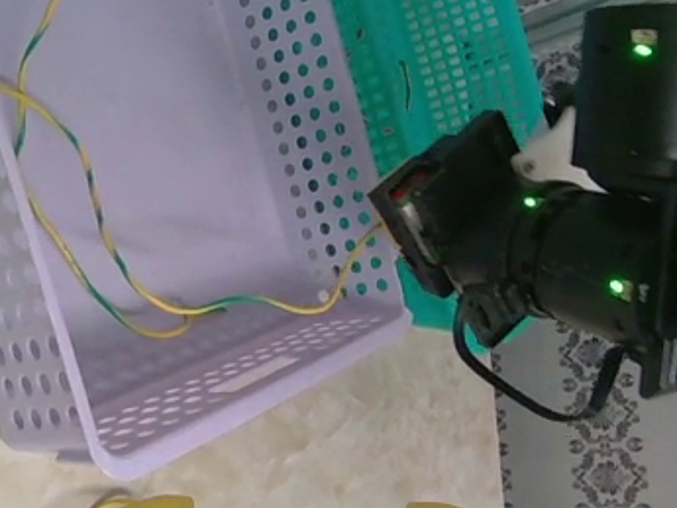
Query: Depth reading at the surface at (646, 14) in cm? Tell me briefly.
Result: The surface at (646, 14) sits 26.0cm from the camera.
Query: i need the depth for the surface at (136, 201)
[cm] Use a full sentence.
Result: The photo places the surface at (136, 201) at a depth of 43.3cm.
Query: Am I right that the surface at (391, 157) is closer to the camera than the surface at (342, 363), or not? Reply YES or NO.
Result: NO
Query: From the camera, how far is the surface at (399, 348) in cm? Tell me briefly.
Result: The camera is separated from the surface at (399, 348) by 62.6cm.
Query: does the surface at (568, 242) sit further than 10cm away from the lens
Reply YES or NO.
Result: YES
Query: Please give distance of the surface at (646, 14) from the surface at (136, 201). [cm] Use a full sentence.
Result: The Euclidean distance from the surface at (646, 14) to the surface at (136, 201) measures 28.1cm.
